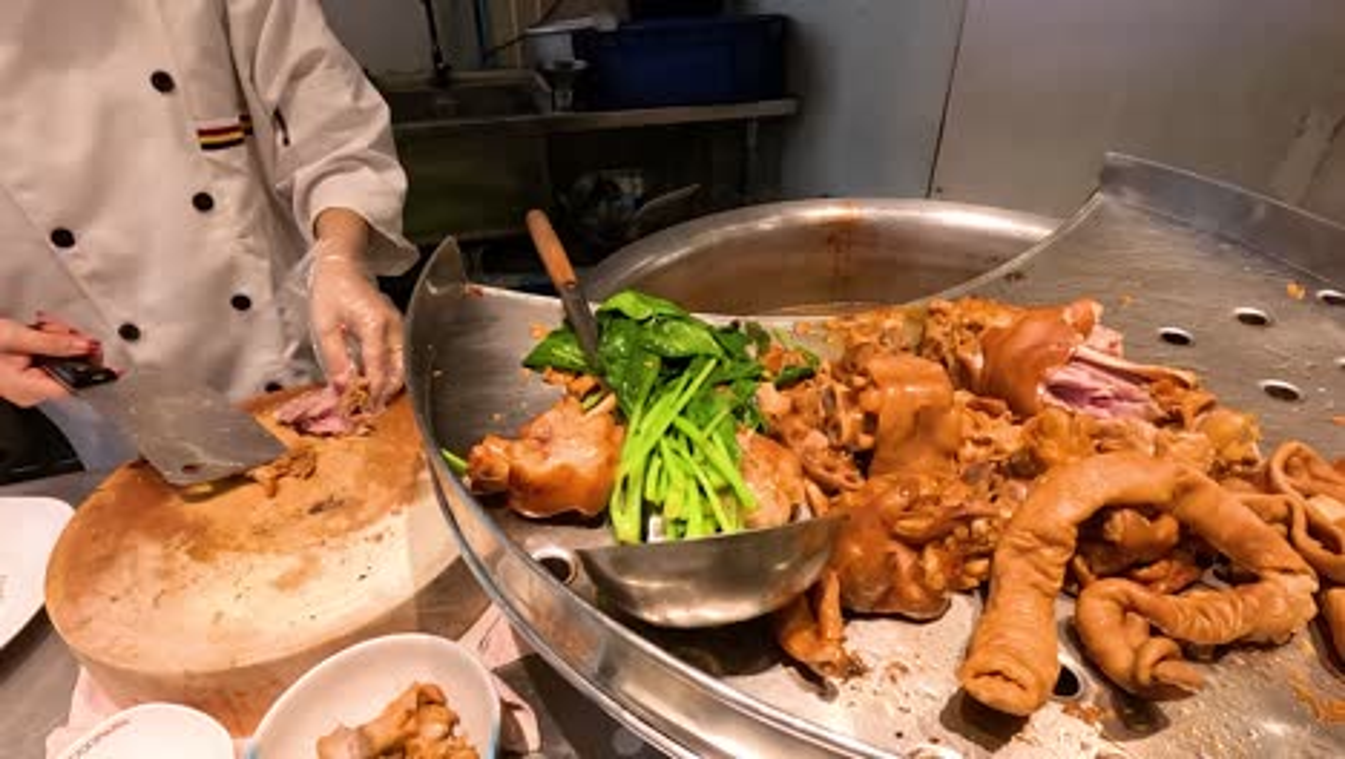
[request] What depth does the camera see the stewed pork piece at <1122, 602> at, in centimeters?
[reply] It's about 53.9 cm away.
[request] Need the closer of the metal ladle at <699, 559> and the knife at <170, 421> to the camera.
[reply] The metal ladle is the nearer one.
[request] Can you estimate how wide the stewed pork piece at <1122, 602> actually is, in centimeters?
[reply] About 19.9 cm, judging by the image.
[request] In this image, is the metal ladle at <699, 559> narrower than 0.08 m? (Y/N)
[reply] N
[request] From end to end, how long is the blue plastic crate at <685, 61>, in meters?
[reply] 0.457 m or so.
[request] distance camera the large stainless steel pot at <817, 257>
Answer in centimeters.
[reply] Approximately 108.6 cm.
